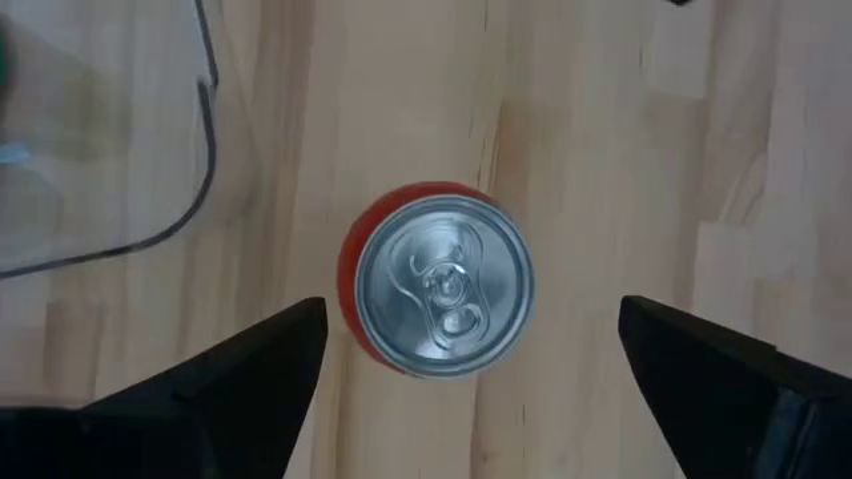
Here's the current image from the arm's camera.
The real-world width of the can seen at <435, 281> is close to 6 centimeters.
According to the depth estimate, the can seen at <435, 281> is 13 centimeters from the camera.
